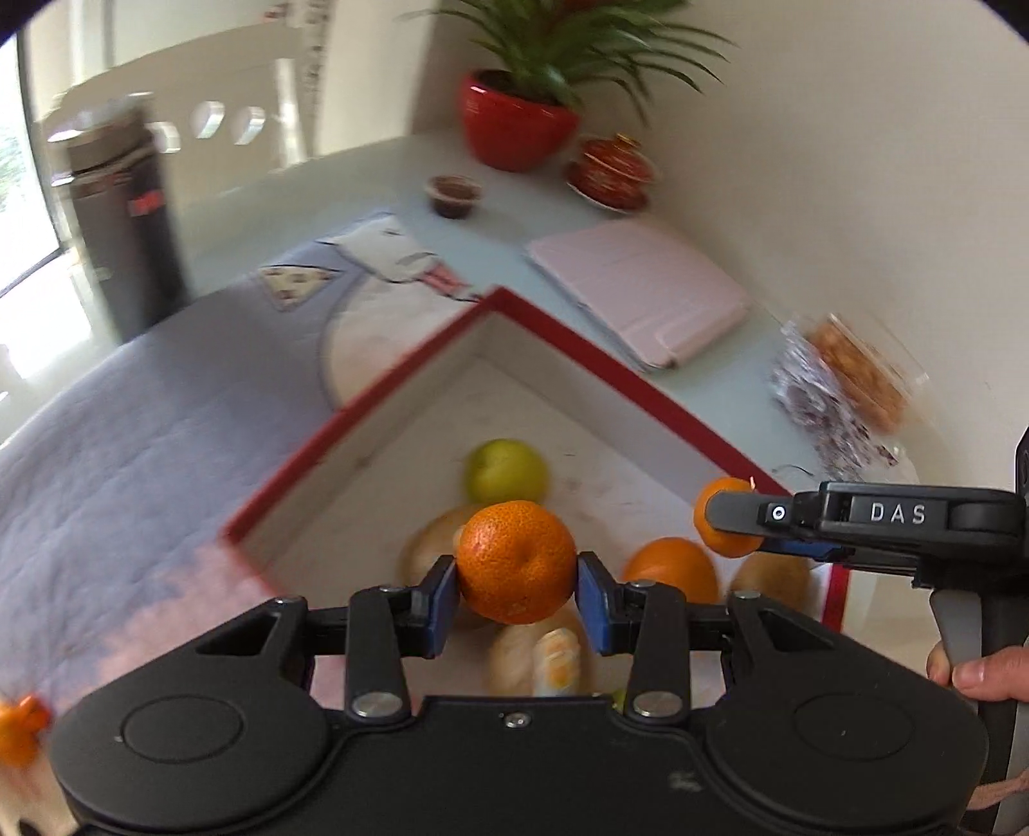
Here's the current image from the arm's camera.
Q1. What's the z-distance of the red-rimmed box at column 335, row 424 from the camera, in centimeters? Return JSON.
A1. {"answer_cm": 21.0}

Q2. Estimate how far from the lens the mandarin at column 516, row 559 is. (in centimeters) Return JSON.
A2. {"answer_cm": 12.9}

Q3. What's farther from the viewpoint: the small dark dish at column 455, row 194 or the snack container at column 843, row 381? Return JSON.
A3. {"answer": "small dark dish"}

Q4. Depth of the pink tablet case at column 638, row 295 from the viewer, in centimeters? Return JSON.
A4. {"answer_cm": 44.5}

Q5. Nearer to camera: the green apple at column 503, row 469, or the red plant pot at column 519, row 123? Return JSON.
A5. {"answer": "green apple"}

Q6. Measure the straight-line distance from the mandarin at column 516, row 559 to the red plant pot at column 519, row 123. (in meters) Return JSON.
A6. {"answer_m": 0.527}

